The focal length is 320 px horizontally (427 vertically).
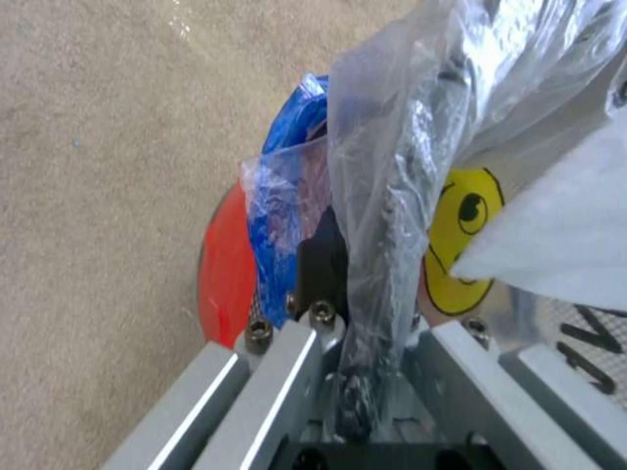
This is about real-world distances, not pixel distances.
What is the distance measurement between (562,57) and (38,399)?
16.15 inches

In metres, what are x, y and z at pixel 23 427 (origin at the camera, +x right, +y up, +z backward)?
(-0.252, -0.128, -0.278)

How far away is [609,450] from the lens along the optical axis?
6.0 cm

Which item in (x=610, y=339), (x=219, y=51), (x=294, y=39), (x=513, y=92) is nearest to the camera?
(x=513, y=92)

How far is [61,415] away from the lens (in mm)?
294

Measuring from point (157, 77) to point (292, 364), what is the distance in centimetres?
39.8

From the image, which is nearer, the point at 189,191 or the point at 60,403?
the point at 60,403

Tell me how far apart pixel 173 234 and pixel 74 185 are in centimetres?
10.2

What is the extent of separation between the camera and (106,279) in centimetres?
32.9

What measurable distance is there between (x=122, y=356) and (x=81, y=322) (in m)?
0.04

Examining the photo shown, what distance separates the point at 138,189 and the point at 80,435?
19.1cm

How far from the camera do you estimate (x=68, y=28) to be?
340 millimetres

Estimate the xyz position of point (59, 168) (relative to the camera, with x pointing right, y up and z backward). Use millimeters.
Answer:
(-254, 49, -319)

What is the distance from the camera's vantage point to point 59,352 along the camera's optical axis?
0.30 meters

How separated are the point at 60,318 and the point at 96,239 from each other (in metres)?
0.07

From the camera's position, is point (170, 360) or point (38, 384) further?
point (170, 360)

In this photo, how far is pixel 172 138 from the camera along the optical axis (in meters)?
0.39

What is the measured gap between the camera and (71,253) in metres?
0.32

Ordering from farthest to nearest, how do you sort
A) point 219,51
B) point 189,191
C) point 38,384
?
point 219,51 → point 189,191 → point 38,384

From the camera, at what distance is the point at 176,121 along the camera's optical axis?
395mm

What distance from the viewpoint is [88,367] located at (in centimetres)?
31.0

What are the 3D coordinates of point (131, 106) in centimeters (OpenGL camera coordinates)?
(-20.8, 10.9, -36.7)
